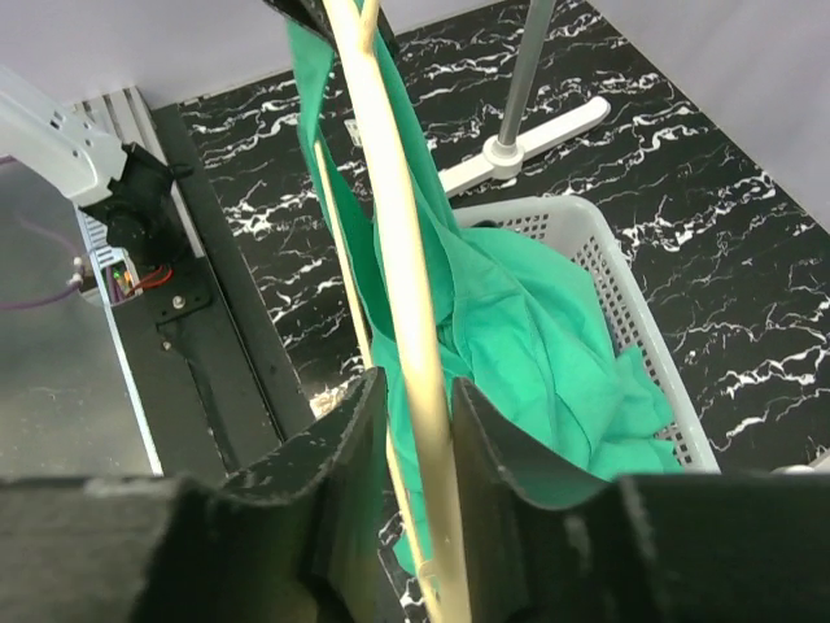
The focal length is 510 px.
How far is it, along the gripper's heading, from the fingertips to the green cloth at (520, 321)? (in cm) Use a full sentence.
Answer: The forward distance from the fingertips along the gripper's pointing direction to the green cloth at (520, 321) is 17.6 centimetres.
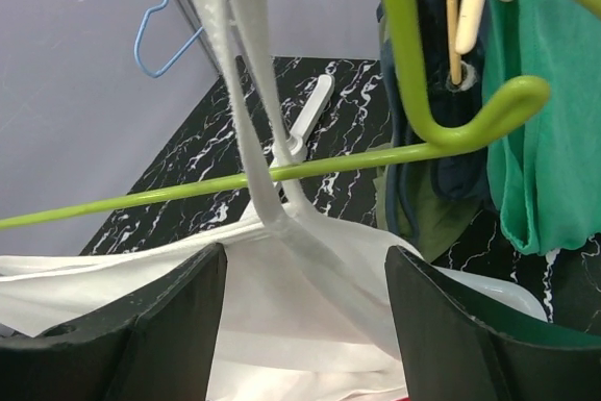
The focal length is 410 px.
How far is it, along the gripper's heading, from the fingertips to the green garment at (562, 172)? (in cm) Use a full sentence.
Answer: The forward distance from the fingertips along the gripper's pointing direction to the green garment at (562, 172) is 14.8 centimetres.
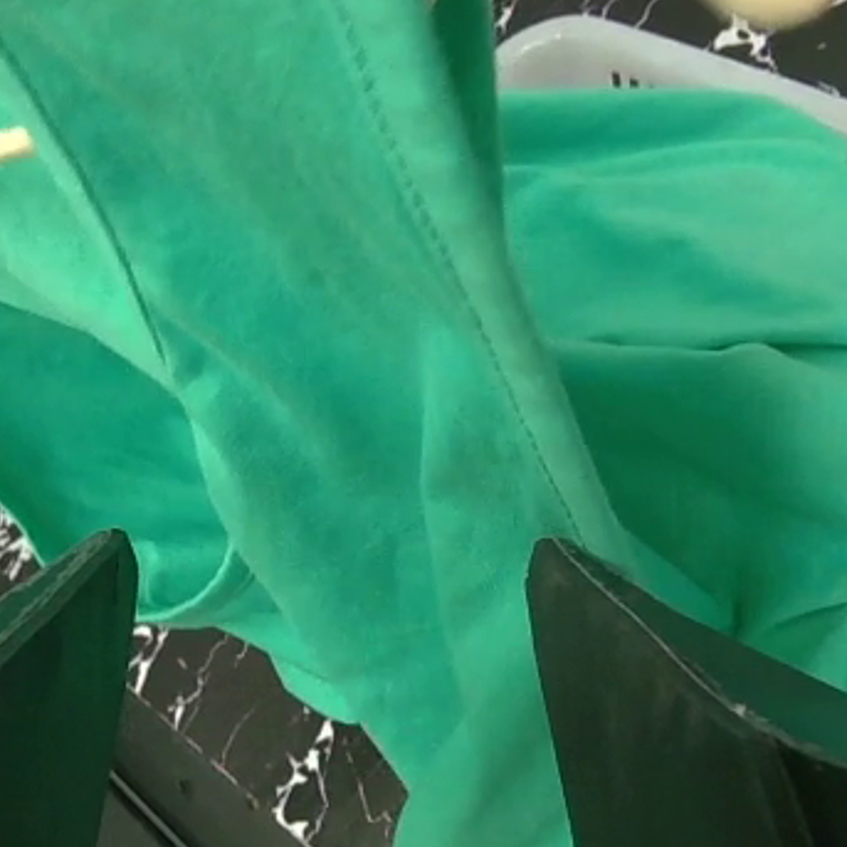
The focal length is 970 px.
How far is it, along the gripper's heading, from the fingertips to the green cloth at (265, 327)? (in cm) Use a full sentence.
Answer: The forward distance from the fingertips along the gripper's pointing direction to the green cloth at (265, 327) is 2.8 centimetres.
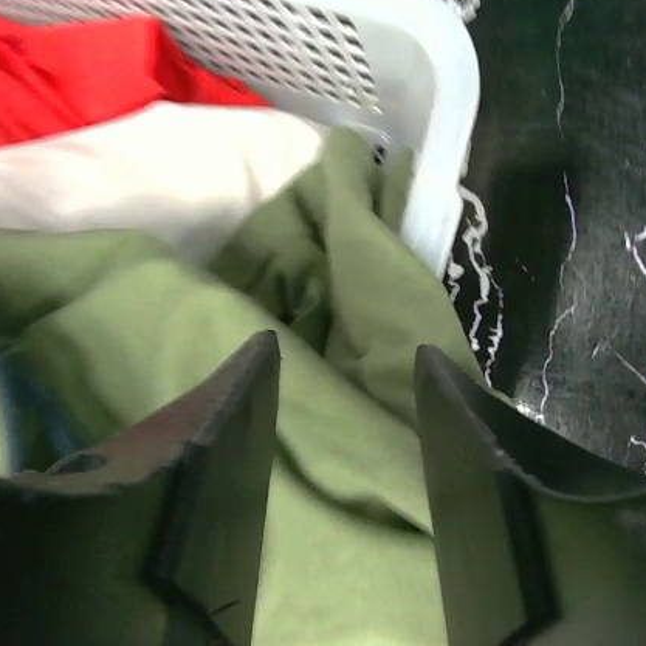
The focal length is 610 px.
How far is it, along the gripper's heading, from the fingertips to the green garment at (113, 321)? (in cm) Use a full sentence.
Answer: The forward distance from the fingertips along the gripper's pointing direction to the green garment at (113, 321) is 3.8 centimetres.
